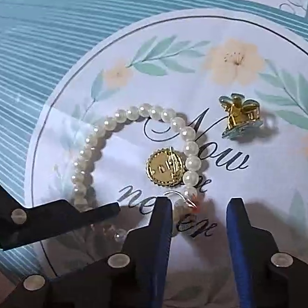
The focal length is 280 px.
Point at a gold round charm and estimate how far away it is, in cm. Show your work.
Pixel: (165, 168)
Endpoints: (145, 167), (185, 167)
Span in the image = 185 − 145 = 40 px
Actual span ≈ 2.3 cm
Distance = focal length × actual span ÷ span in the image = 280 × 2.3 ÷ 40 = 16.1 cm
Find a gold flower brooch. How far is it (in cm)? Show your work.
Pixel: (241, 116)
Endpoints: (239, 93), (243, 135)
Span in the image = √((243 − 239)² + (135 − 93)²) = 42 px
Actual span ≈ 2.3 cm
Distance = focal length × actual span ÷ span in the image = 280 × 2.3 ÷ 42 = 15.3 cm
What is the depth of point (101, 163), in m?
0.161
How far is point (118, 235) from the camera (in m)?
0.148
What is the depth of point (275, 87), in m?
0.159
